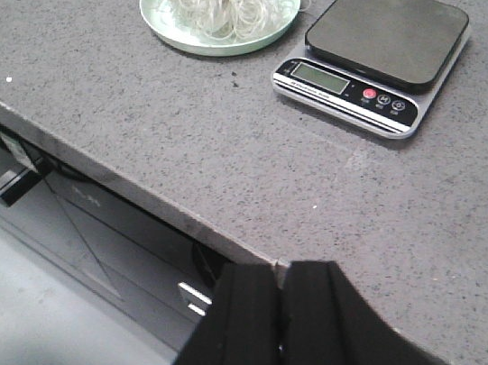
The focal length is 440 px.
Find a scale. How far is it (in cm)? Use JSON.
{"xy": [372, 65], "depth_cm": 42.2}
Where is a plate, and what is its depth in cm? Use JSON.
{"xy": [158, 15], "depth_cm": 50.6}
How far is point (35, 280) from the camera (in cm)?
123.7
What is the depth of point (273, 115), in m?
0.43
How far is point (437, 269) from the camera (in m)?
0.33
